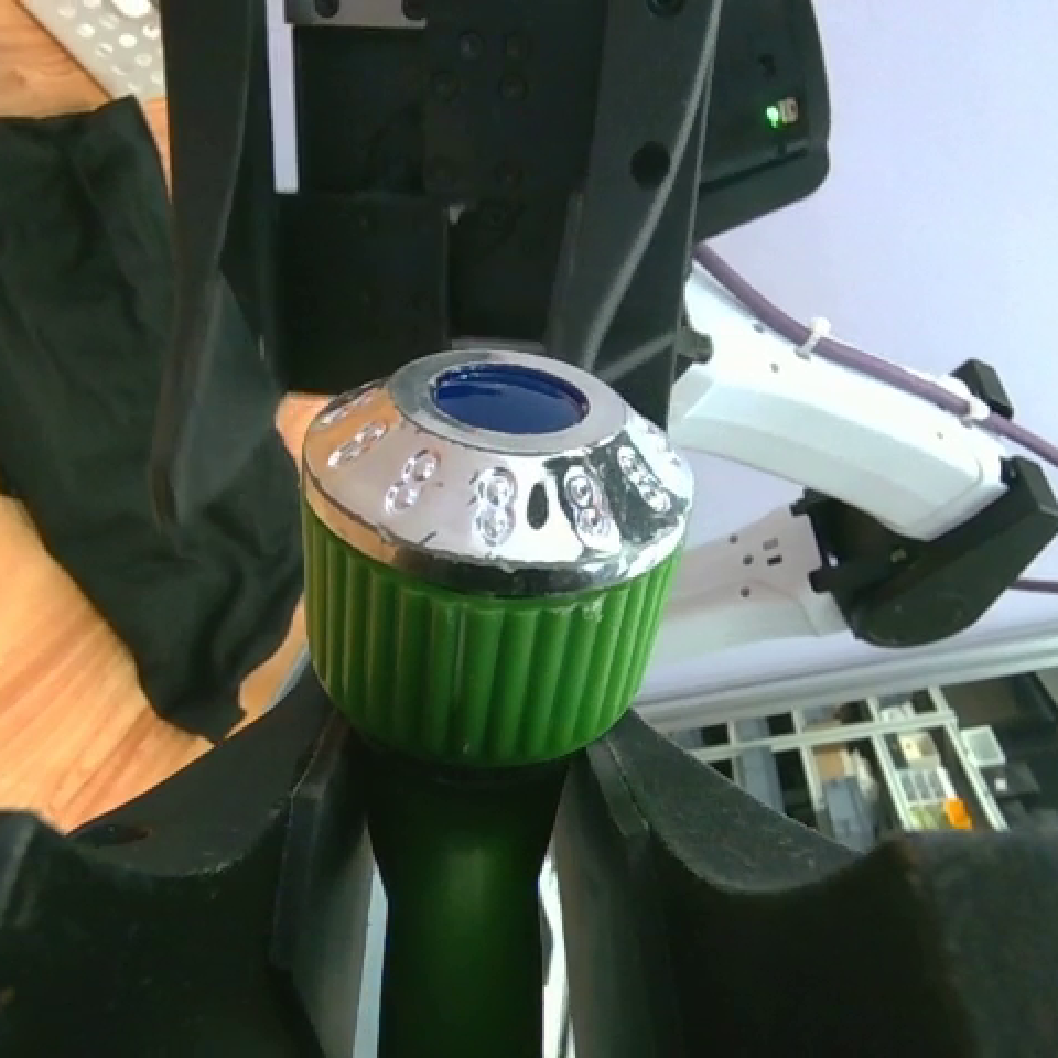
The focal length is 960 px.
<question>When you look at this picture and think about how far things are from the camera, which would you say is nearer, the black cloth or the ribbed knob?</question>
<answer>the ribbed knob</answer>
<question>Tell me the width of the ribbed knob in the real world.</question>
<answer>3.6 centimetres</answer>
